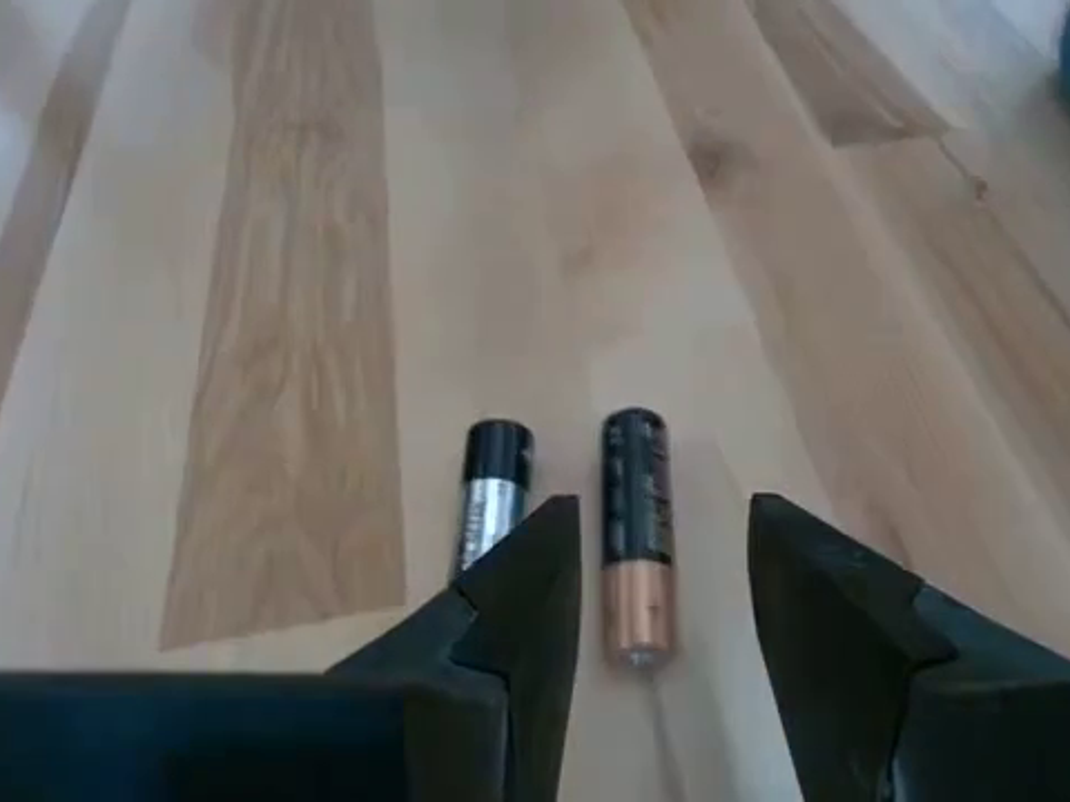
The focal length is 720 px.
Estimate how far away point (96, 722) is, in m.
0.04
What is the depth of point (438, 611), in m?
0.07
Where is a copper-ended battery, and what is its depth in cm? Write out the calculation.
Location: (634, 531)
Opposite edges: (636, 408), (640, 669)
Size in the image = √((640 − 636)² + (669 − 408)²) = 261 px
Actual size ≈ 5.1 cm
Depth = focal length × actual size ÷ size in the image = 720 × 5.1 ÷ 261 = 14.1 cm
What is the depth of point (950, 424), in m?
0.16
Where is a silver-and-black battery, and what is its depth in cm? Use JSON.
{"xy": [489, 495], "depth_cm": 13.8}
